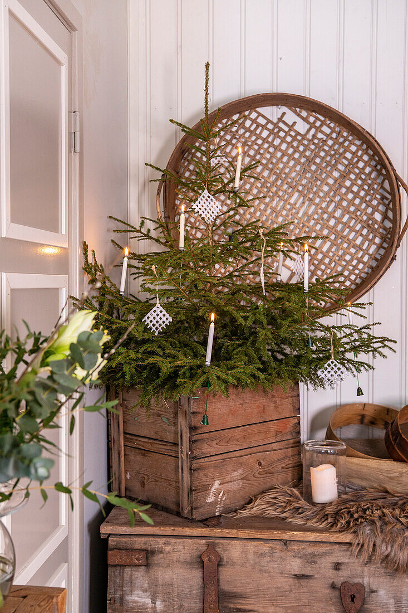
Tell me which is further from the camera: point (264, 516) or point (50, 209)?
point (264, 516)

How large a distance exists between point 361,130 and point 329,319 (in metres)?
0.60

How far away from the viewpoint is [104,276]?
1.30 meters

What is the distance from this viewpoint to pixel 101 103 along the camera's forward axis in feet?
4.52

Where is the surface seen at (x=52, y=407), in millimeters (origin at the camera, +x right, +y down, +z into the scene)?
(-143, 95, 458)

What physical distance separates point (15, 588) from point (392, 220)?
4.54 ft

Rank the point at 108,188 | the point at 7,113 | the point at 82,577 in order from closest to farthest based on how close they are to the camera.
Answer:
the point at 7,113, the point at 82,577, the point at 108,188

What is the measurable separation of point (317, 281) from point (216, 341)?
32 cm

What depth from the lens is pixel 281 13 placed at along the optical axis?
1.63 meters

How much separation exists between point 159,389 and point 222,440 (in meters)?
0.21

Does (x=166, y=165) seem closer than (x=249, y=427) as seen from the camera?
No

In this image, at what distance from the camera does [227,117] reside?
1599 mm

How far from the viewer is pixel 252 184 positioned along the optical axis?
1.59m

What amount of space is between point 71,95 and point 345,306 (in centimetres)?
86

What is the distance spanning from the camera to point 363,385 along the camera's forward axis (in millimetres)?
1608

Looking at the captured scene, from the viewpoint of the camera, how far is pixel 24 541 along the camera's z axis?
896mm

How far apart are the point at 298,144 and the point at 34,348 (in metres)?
1.31

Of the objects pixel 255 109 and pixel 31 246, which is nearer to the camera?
pixel 31 246

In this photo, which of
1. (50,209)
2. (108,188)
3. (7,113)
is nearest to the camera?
(7,113)

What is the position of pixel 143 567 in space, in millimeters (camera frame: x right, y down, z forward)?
(-144, 623, 1162)

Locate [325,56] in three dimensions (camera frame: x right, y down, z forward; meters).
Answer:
(0.41, -0.83, 1.62)

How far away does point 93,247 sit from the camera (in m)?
1.31

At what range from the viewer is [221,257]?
120 centimetres
